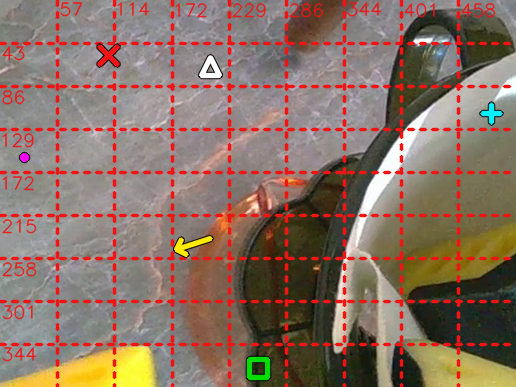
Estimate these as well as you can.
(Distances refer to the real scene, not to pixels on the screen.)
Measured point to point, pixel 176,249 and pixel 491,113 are 17.2 cm apart.
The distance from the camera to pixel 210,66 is 26.2 cm.
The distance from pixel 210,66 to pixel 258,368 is 15.7 cm.
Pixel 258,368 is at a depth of 15.4 cm.
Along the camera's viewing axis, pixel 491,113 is 9.9 cm out.
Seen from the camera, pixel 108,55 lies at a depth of 25.0 cm.
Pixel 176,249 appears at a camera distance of 24.5 cm.
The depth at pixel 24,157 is 23.4 cm.
